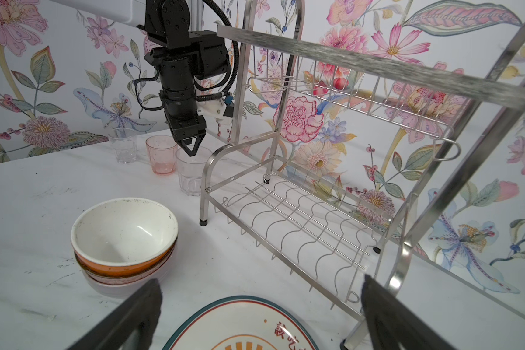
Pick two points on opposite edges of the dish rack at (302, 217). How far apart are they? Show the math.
Physical size ≈ 34.0 cm
Opposite edges: (243, 17), (462, 186)
Size in pixels = sqrt((462 - 243)^2 + (186 - 17)^2) = 277 px
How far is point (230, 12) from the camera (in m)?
0.64
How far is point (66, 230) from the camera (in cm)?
35.8
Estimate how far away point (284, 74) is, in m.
0.60
